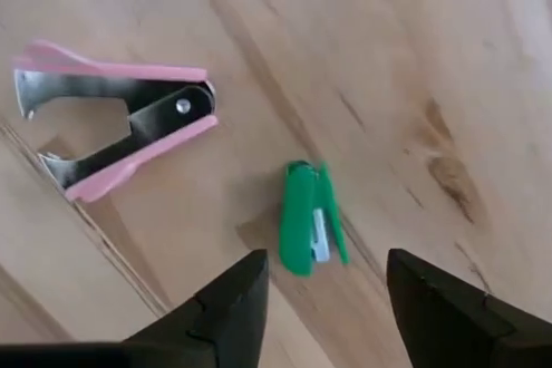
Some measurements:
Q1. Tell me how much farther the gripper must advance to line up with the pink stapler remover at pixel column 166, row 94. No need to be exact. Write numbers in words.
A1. Two centimetres.

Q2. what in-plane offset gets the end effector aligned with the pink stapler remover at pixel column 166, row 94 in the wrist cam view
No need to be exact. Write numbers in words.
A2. Left by five centimetres, up by five centimetres.

